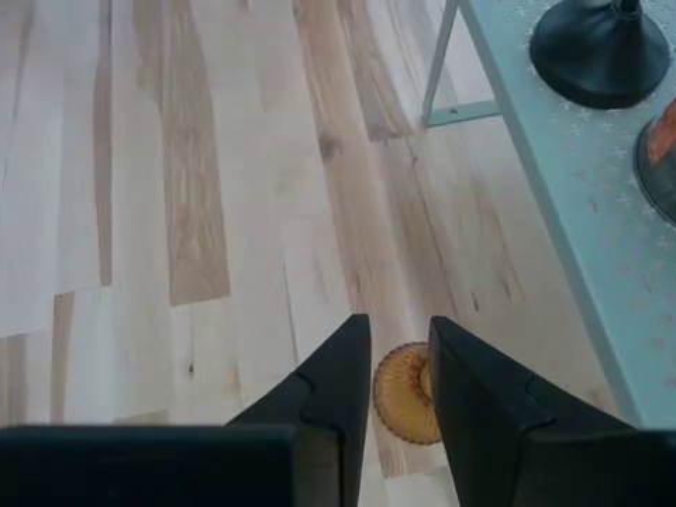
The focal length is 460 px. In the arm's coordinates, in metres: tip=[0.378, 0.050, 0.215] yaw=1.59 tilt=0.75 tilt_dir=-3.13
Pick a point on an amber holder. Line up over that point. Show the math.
Amber holder: pixel (403, 395)
Going straight down, the gripper lands at: (373, 407)
Offset right in the image ≈ 0.021 m
Offset up in the image ≈ 0.008 m
Image right, in the arm's axes = (cos(yaw), sin(yaw)) = (cos(1.59), sin(1.59)) = (-0.019, 1.000)
Image up, in the arm's axes = (-sin(yaw), cos(yaw)) = (-1.000, -0.019)
Move = offset right × image right + offset up × image up = 0.021 × (-0.019, 1.000) + 0.008 × (-1.000, -0.019) = (-0.008, 0.021) m
New position = tip + move = (0.378, 0.050) + (-0.008, 0.021) = (0.370, 0.071) m
Distance to move = √((-0.008)² + 0.021²) = 0.022 m
Lined up already (within 0.02 m)? 0.022 ≥ 0.02, so no
